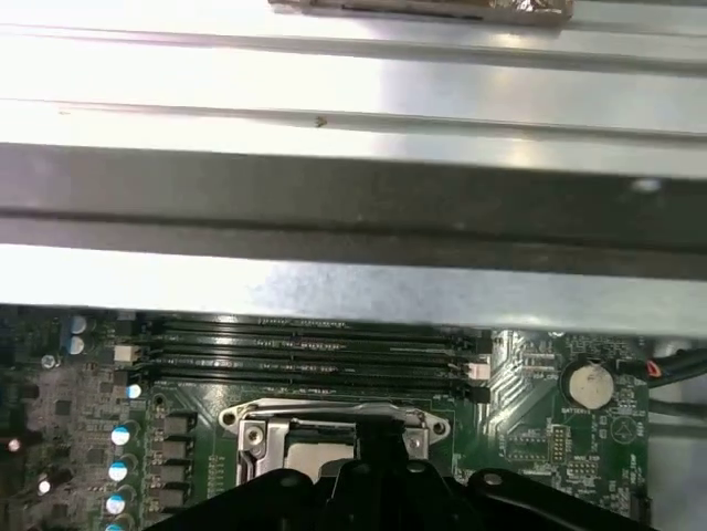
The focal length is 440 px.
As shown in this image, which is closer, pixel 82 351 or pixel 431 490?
pixel 431 490

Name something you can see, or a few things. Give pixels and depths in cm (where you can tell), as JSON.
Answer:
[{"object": "case wall", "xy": [354, 199]}, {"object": "cover", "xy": [275, 441], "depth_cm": 18.8}]

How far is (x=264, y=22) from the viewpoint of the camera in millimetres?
231

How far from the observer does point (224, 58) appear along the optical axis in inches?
9.06

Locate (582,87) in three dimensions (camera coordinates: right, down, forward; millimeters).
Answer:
(123, -97, 231)

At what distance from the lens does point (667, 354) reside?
0.213 meters

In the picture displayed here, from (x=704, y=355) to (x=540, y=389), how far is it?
0.085 metres

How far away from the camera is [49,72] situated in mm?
227

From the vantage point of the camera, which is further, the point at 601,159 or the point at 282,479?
the point at 601,159

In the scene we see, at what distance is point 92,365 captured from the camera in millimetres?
194

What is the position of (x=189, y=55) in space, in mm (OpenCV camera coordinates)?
(-85, -113, 230)

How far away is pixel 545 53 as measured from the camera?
0.759 ft

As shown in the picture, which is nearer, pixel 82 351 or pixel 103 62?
pixel 82 351

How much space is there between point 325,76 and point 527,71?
0.353 feet

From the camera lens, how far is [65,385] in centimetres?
19.5

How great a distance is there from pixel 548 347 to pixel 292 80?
0.184 m

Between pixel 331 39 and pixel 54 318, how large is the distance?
7.60 inches

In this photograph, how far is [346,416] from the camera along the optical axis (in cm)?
19.3
